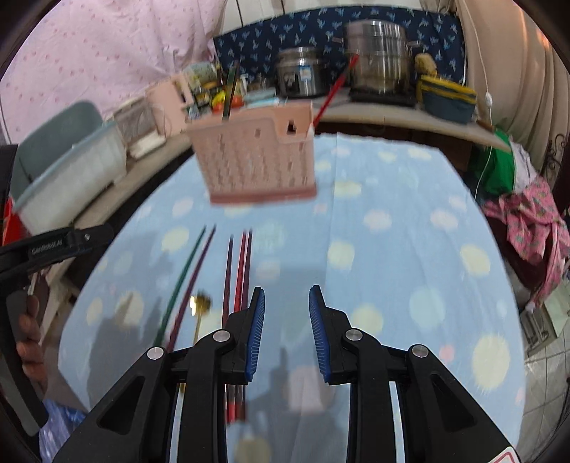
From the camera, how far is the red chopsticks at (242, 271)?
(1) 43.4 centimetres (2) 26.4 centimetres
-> 2
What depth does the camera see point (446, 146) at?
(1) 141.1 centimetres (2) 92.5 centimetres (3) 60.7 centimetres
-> 3
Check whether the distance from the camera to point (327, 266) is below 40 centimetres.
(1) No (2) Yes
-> 2
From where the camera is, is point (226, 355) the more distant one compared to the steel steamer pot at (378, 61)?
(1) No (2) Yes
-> 1
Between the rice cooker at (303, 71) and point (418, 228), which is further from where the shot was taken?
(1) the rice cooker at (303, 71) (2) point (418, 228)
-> 1
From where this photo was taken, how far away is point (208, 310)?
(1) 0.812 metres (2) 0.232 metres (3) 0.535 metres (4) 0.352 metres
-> 2
